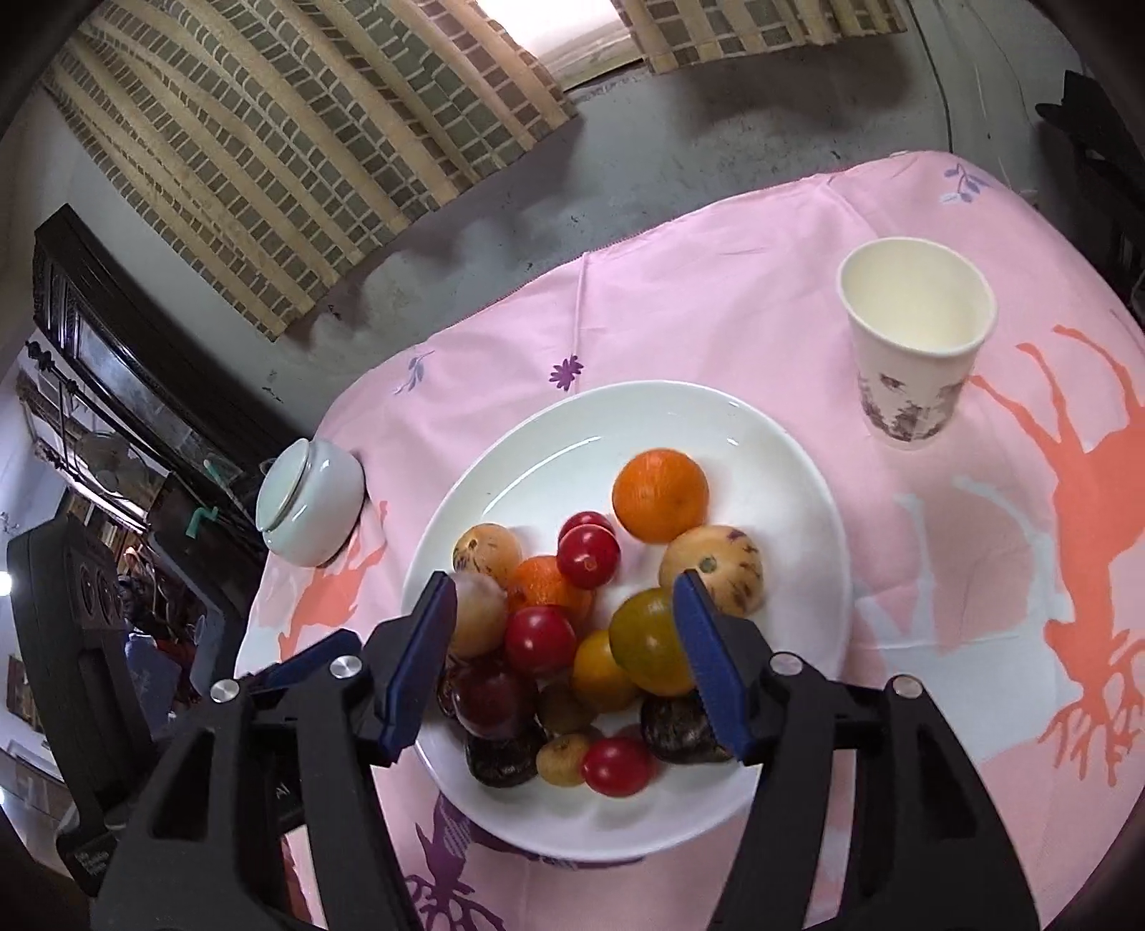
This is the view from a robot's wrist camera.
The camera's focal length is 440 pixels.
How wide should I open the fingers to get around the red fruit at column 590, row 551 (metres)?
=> 0.031 m
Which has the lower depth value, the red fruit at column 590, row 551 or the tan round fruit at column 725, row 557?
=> The tan round fruit is closer.
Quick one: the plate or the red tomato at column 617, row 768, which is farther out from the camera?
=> That's the plate.
